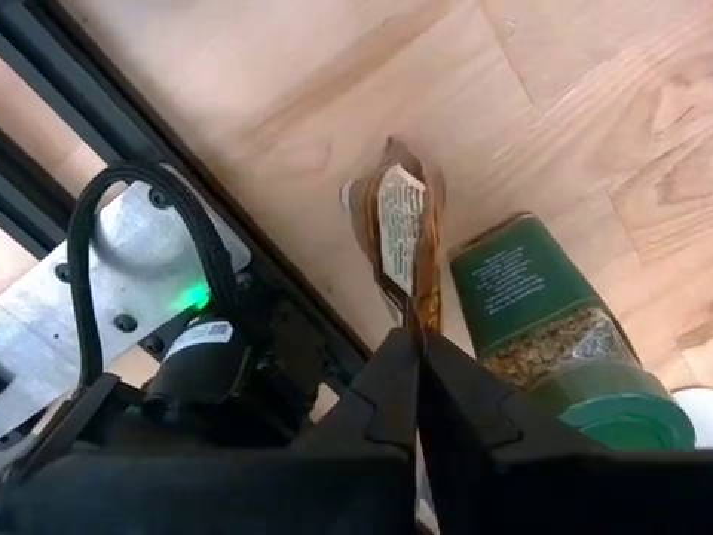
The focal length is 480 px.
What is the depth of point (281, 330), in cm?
16.8
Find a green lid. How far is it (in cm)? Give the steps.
Position in the image: (603, 394)
Opposite edges: (555, 373), (692, 441)
Apparent span = √((692 - 555)² + (441 - 373)²) = 153 px
Real span ≈ 3.6 cm
Distance = focal length · real span / apparent span = 480 · 3.6 / 153 = 11.3 cm
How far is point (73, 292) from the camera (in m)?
0.182
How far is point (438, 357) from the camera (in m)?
0.088
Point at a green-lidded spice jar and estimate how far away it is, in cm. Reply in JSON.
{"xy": [547, 335], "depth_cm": 13.7}
